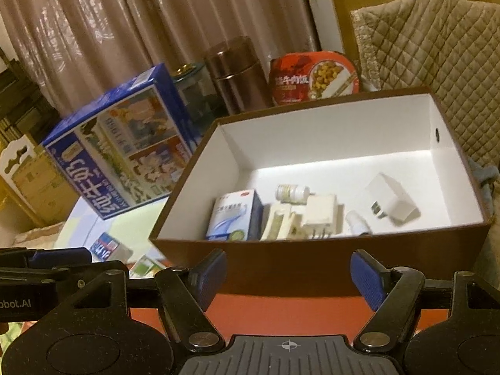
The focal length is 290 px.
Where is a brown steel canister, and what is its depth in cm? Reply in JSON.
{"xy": [232, 61], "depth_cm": 54.3}
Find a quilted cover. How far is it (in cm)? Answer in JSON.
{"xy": [449, 44], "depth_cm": 55.3}
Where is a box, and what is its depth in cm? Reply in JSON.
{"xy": [329, 145], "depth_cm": 46.4}
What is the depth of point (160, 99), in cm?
42.0
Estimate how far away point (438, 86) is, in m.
0.618
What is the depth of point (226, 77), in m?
0.564
